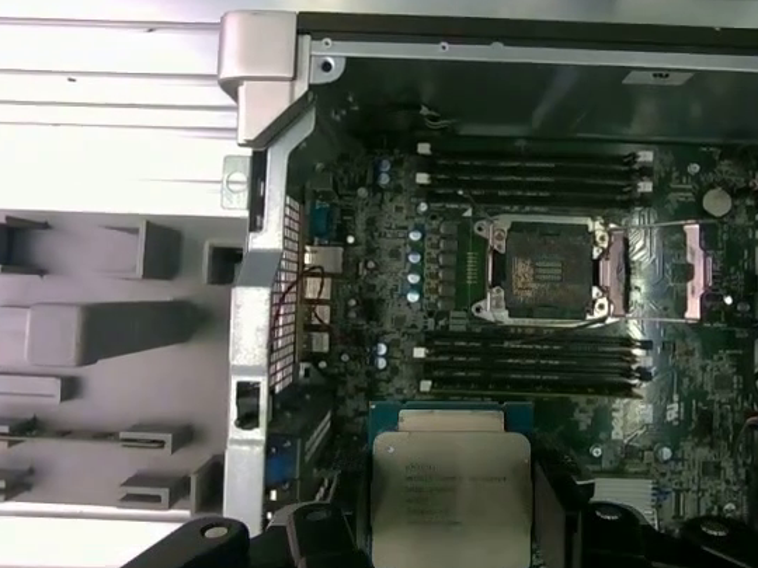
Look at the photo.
width (the cpu socket)	9.6 cm
the cpu socket depth value	37.9 cm
